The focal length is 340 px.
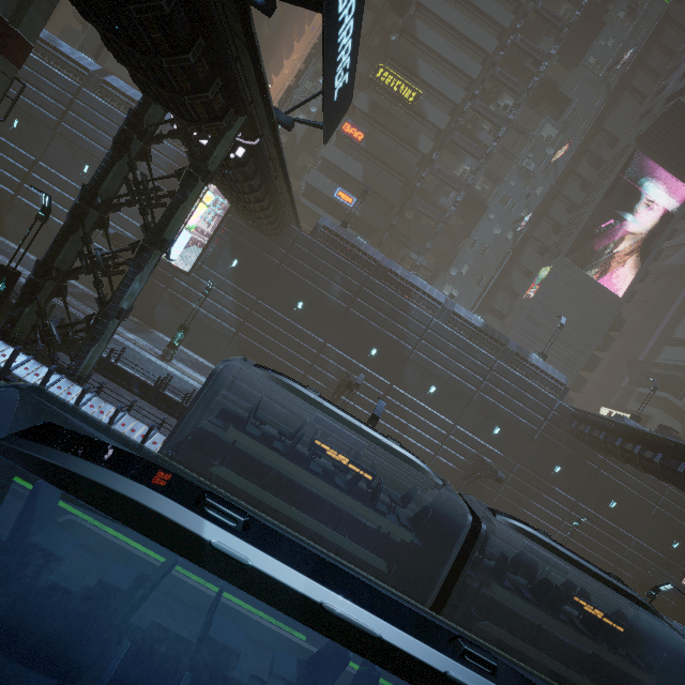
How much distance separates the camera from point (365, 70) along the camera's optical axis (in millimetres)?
37219

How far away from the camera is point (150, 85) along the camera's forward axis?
9.69m

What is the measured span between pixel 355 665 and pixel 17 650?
10.1 metres

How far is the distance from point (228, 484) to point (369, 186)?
85.1 feet

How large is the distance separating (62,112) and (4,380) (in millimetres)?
23399

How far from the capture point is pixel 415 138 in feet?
114

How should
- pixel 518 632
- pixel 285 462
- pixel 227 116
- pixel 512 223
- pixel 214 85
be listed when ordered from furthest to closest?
pixel 512 223 → pixel 518 632 → pixel 227 116 → pixel 214 85 → pixel 285 462

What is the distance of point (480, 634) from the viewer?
10781 mm

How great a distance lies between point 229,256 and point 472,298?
88.5 feet

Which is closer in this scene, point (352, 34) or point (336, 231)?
point (352, 34)

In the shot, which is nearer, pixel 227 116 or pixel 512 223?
pixel 227 116

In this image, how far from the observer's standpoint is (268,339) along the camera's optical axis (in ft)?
84.0

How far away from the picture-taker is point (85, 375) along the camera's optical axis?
465 inches

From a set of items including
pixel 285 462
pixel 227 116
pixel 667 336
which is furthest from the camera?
pixel 667 336

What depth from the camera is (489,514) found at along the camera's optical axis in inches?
1083

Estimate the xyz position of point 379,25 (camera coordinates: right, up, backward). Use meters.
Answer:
(3.93, 33.73, -36.41)

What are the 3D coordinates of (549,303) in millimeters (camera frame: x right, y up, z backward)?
(23016, 4342, -38062)

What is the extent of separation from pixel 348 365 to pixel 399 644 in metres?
23.1

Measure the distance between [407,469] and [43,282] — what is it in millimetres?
24738

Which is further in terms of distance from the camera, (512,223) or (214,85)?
(512,223)

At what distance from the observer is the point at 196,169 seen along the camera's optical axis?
11.8m

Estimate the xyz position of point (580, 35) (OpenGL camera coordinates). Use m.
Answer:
(28.27, 36.40, -40.66)

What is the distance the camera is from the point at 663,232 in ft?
128
